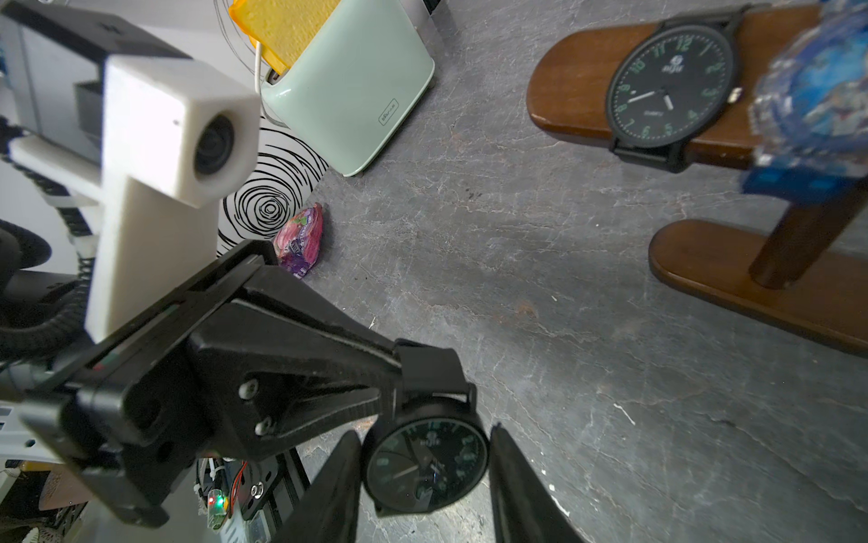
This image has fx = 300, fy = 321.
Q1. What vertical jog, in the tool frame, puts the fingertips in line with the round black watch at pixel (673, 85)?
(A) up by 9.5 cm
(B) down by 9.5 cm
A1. A

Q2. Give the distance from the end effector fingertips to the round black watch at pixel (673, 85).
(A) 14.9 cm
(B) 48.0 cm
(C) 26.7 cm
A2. A

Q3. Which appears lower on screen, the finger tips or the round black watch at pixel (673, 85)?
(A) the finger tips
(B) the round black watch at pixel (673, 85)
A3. A

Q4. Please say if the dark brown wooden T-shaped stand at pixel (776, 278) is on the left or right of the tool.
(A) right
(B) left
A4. A

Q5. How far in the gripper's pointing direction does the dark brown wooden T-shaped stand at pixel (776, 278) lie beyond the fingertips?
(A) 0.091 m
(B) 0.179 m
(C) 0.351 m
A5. A

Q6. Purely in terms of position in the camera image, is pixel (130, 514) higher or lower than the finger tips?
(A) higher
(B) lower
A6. B

